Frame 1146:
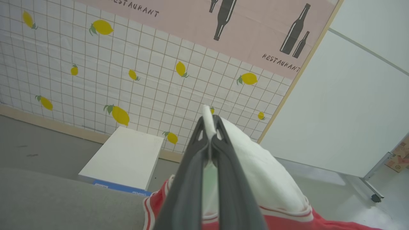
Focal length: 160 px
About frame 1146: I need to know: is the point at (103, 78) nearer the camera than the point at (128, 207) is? no
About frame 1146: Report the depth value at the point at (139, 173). The camera is 57.6cm from the point at (139, 173).
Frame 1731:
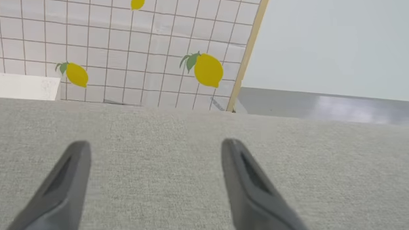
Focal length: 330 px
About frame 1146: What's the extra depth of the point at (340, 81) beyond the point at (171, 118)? About 12.2cm further away.
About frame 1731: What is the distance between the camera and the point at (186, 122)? The point at (186, 122) sits about 33.4cm away.
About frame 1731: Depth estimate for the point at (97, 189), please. It's about 21.6cm away.
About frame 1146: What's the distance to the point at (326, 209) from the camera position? Approximately 92.0cm.
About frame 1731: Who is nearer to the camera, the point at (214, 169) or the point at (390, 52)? It's the point at (214, 169).
